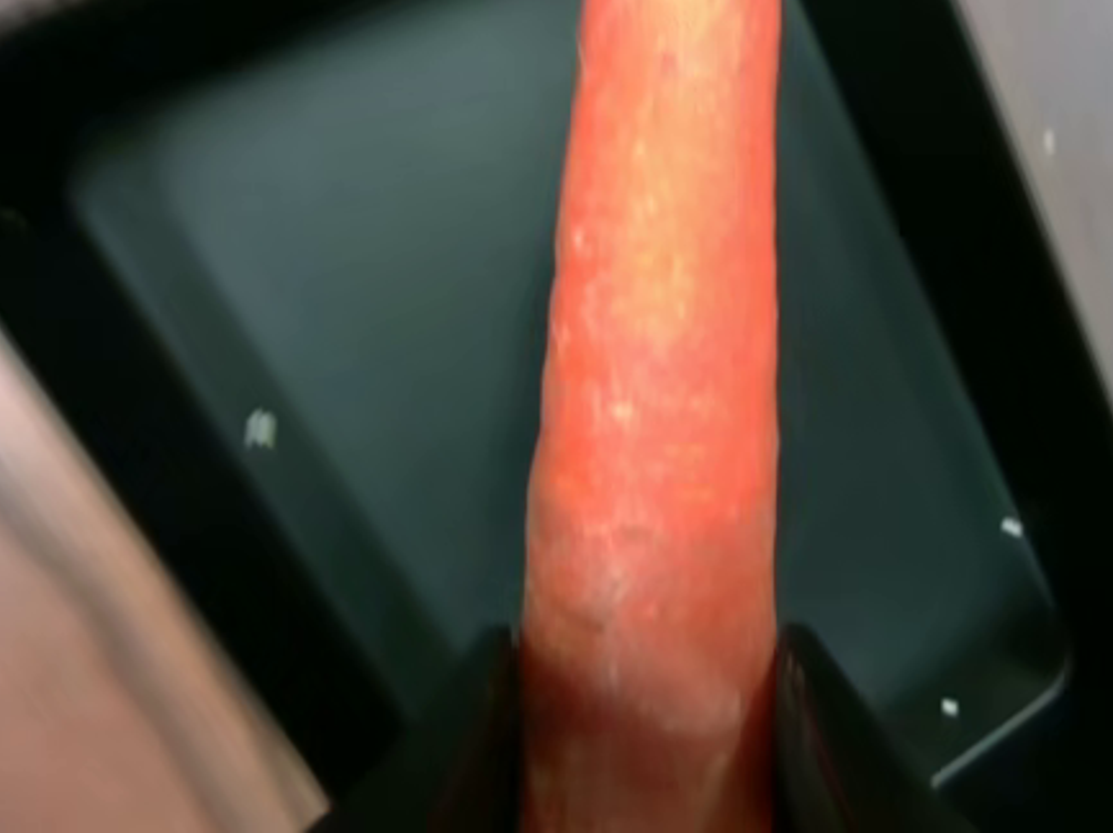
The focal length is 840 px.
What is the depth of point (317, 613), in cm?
18.8
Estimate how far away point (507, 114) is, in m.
0.190
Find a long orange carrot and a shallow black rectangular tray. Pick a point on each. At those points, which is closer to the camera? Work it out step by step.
Long orange carrot: at (667, 348), depth ≈ 8.9 cm
Shallow black rectangular tray: at (345, 294), depth ≈ 18.4 cm
Compare the depths: 8.9 < 18.4
Closer to the camera: long orange carrot
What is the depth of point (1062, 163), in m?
0.232
